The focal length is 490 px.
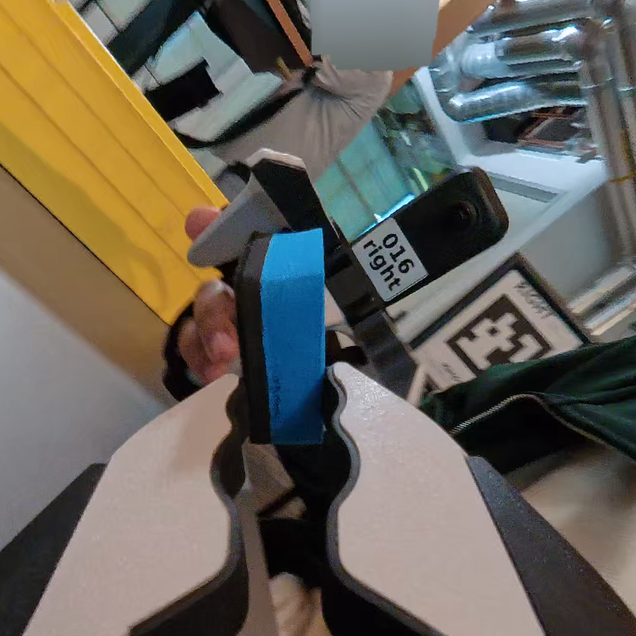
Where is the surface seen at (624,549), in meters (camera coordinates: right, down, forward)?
(0.165, 0.128, 0.251)

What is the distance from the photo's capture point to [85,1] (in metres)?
2.897

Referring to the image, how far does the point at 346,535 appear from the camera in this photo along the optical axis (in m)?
0.073

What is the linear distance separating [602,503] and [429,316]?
3.029m

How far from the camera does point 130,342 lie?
34.2 centimetres

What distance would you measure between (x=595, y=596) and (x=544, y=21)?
3.278m

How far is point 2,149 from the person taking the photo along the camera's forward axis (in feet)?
1.193

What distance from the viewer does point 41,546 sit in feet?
0.223

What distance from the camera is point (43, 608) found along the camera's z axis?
0.192ft

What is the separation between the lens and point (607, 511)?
0.906 ft

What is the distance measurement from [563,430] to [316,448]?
0.173m

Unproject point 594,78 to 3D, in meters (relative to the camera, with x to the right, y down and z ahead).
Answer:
(1.327, -1.080, 2.737)

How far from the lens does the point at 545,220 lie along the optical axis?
3328 millimetres
